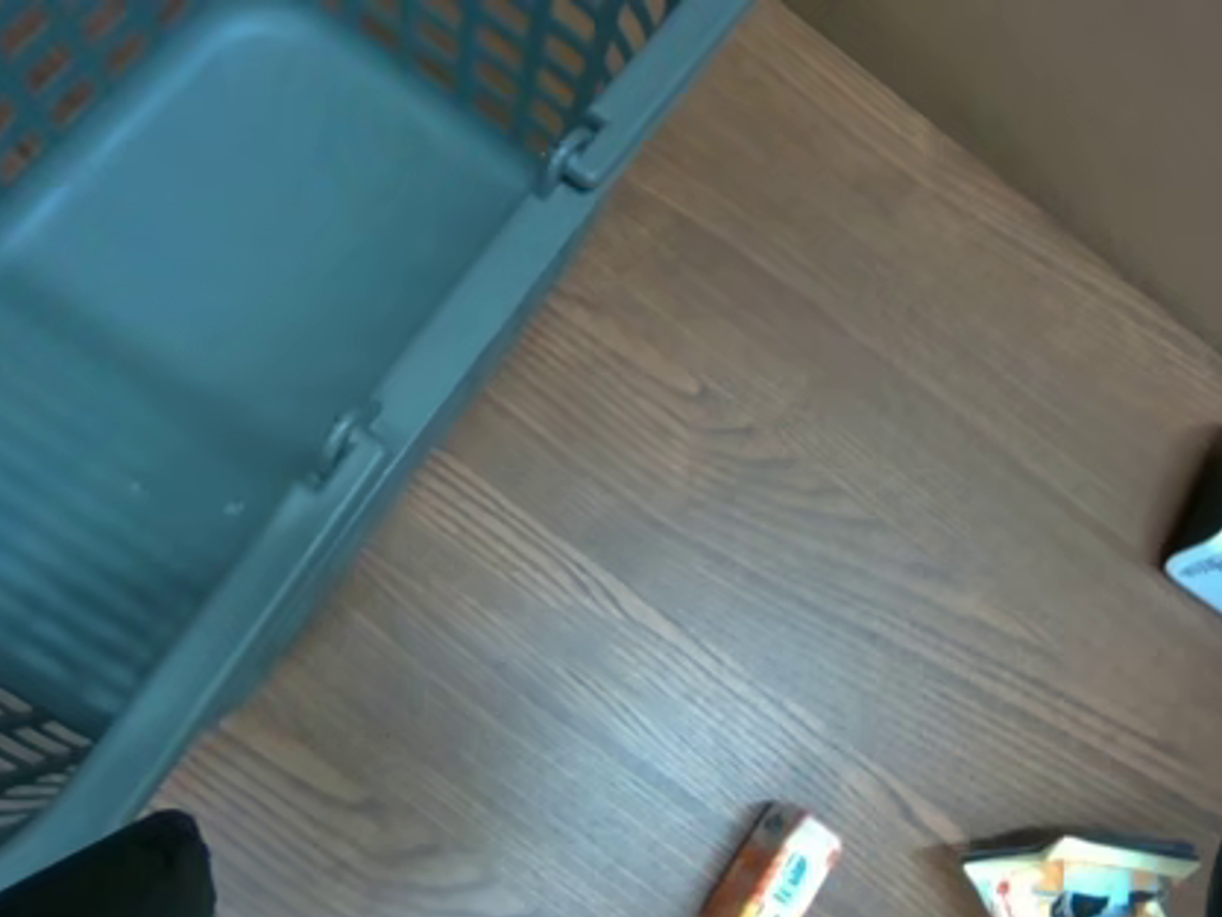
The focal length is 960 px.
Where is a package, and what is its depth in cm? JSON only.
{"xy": [783, 862], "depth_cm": 47.9}
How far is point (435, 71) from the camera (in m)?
0.503
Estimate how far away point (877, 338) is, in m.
0.591
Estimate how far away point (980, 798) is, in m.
0.549
